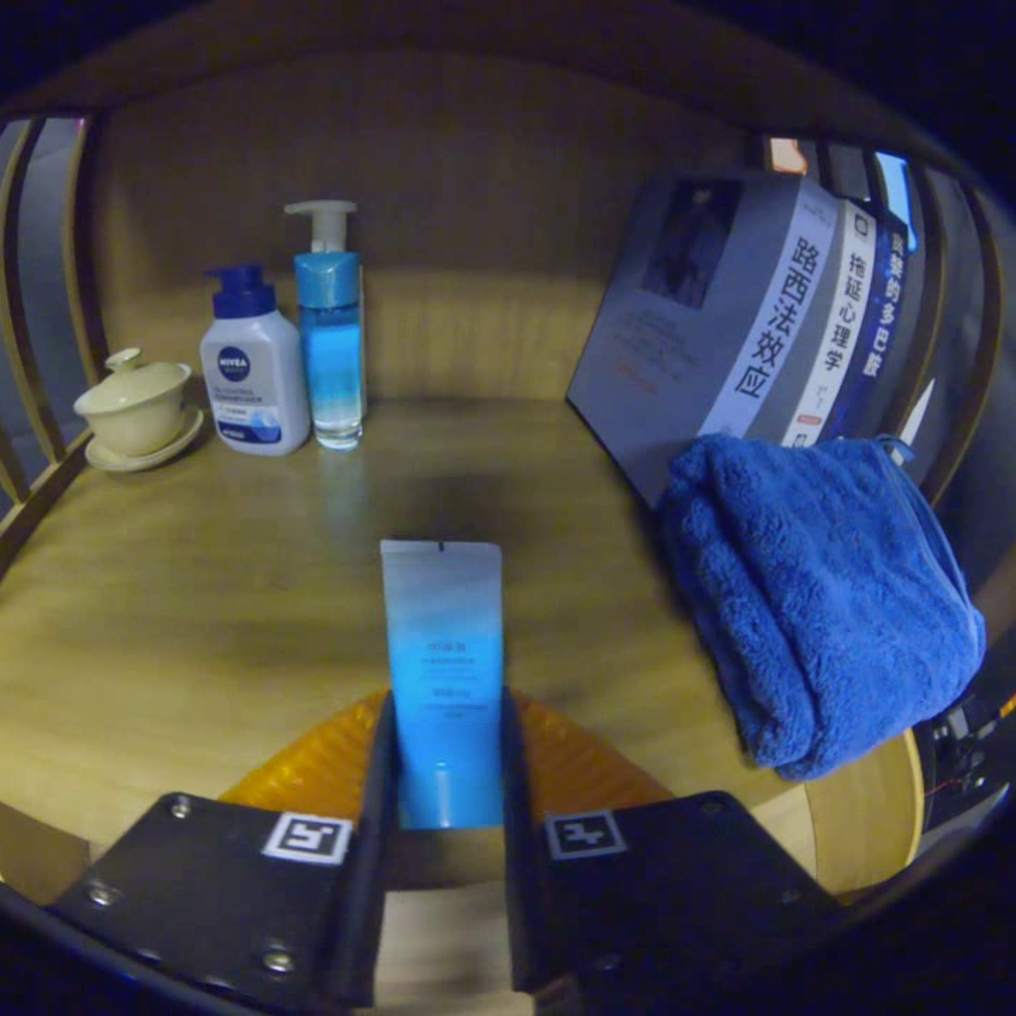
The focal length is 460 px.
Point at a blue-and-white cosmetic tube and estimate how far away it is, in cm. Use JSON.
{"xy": [443, 649], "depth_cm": 13.4}
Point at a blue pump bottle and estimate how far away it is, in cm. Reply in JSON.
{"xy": [328, 332], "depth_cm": 24.1}
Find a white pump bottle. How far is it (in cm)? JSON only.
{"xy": [254, 369], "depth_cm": 23.5}
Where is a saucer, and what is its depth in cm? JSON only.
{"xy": [147, 457], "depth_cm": 25.2}
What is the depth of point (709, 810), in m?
0.061
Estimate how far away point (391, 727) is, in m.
0.123
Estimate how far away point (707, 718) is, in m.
0.152
